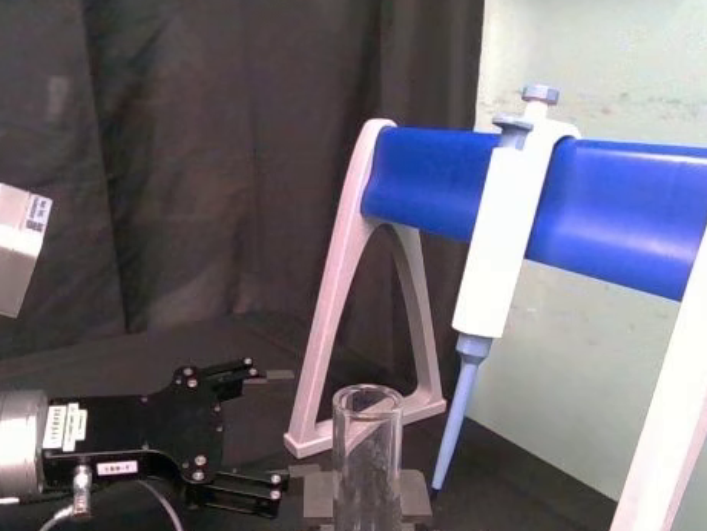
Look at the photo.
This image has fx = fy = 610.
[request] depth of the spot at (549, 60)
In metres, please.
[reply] I'd say 0.779 m.
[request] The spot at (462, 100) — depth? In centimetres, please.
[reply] Roughly 83.8 cm from the viewpoint.
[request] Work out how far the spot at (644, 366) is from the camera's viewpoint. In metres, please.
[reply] The camera is 0.745 m from the spot at (644, 366).
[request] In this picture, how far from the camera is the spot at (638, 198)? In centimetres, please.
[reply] Roughly 30.1 cm.
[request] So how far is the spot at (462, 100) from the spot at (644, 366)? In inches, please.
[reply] 16.2 in or so.
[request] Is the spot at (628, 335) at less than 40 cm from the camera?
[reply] no
